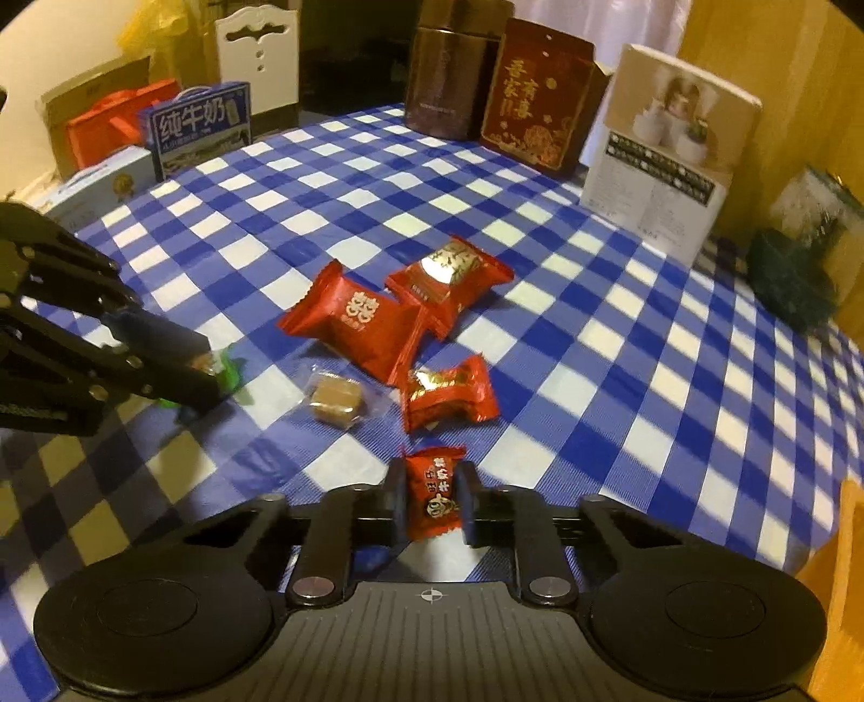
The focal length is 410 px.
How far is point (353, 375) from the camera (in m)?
0.20
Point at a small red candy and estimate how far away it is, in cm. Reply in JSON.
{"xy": [434, 494], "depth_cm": 13.4}
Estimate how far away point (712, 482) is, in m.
0.18
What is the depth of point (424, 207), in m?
0.31
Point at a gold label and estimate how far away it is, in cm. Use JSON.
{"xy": [452, 275], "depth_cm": 22.0}
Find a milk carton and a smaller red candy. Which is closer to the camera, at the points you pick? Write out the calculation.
Milk carton: at (203, 126), depth ≈ 59.5 cm
Smaller red candy: at (452, 392), depth ≈ 18.2 cm
Compare the depths: 18.2 < 59.5
Closer: smaller red candy
